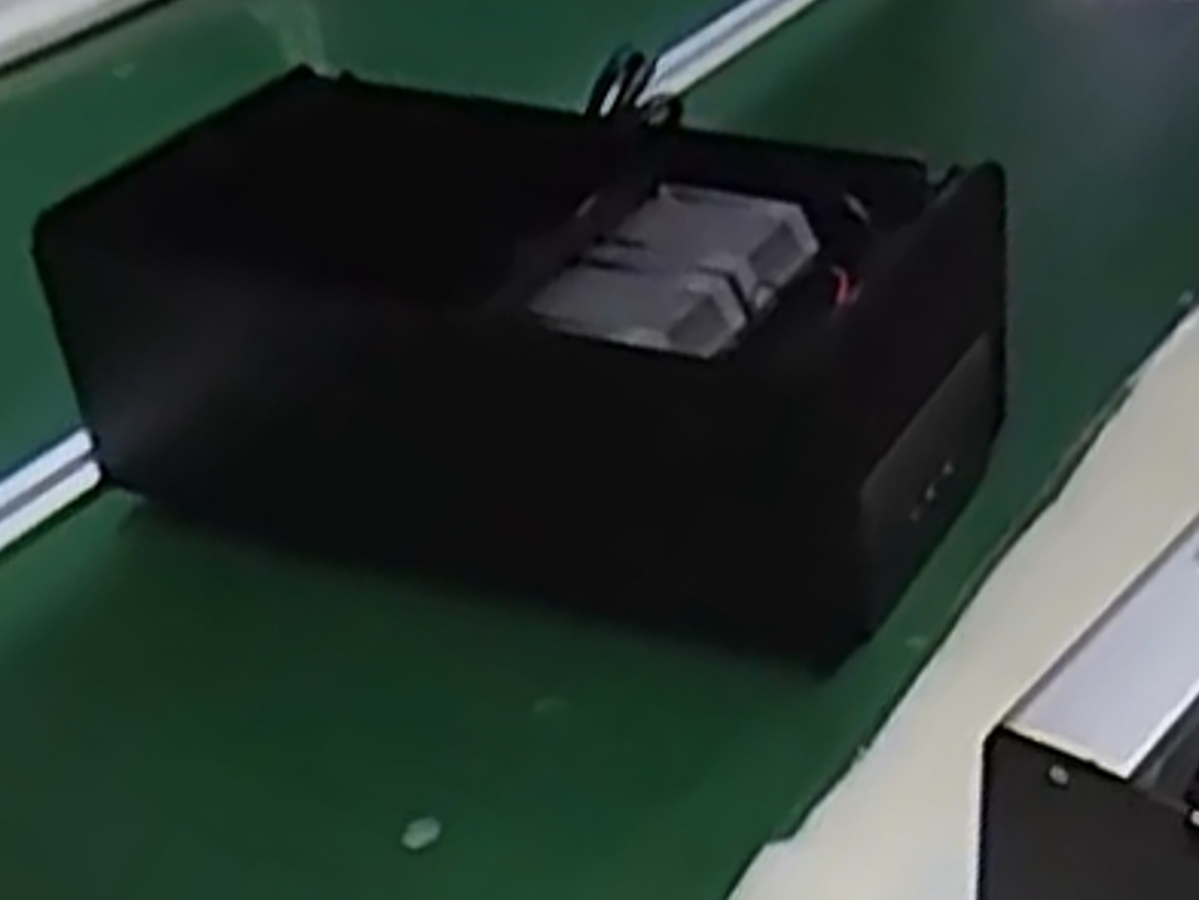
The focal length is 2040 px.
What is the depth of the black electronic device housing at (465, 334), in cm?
87.7
